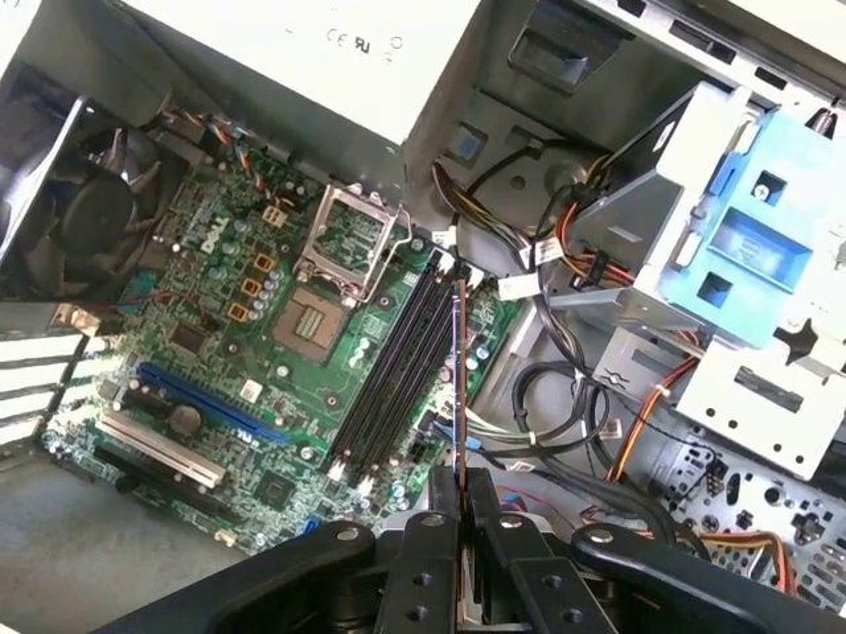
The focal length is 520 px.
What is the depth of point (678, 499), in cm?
33.7
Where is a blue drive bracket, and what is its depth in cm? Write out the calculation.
Pixel: (760, 238)
Endpoints: (707, 323), (809, 130)
Size in the image = sqrt((809 - 707)^2 + (323 - 130)^2) = 218 px
Actual size: about 8.1 cm
Distance = focal length * actual size / size in the image = 520 * 8.1 / 218 = 19.3 cm
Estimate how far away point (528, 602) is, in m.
0.082
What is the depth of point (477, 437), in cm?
33.5
